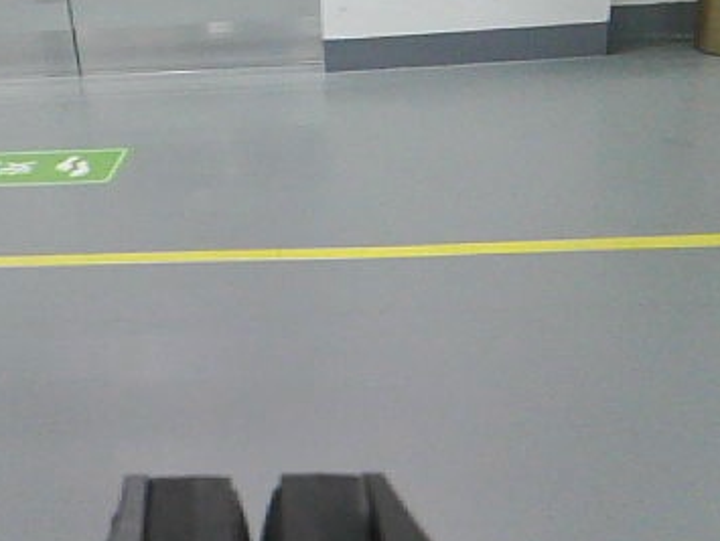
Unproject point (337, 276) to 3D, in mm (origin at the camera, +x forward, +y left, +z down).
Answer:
(2085, 46, 12)

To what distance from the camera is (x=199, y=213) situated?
239.3 centimetres

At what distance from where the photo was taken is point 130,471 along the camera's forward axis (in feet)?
4.853

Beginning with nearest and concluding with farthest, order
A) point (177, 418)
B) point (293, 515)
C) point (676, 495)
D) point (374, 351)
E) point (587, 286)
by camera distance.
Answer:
point (293, 515) < point (676, 495) < point (177, 418) < point (374, 351) < point (587, 286)

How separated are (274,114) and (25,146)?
0.746m

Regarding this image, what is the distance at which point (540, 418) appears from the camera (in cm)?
163.3

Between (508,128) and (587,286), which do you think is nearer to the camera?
(587,286)

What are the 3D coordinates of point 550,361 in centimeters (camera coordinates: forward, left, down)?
(178.0, -32.5, 15.7)

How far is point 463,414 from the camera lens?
1.648 metres

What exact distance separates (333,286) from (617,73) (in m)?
1.543

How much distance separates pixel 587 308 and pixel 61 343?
3.246ft

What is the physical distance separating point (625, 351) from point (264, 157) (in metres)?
1.241

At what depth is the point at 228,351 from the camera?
1.834 m

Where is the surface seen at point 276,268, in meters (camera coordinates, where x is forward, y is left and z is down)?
(2.122, 0.176, -0.005)

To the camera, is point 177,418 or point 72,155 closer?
point 177,418

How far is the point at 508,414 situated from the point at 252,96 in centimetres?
182.4

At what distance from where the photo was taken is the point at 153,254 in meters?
2.204

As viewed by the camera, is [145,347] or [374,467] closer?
[374,467]

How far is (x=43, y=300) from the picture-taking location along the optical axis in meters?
2.031

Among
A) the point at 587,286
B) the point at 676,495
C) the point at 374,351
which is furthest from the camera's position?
the point at 587,286

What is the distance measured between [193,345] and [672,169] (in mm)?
1293

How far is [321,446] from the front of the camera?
1575 millimetres

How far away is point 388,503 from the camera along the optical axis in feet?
0.476
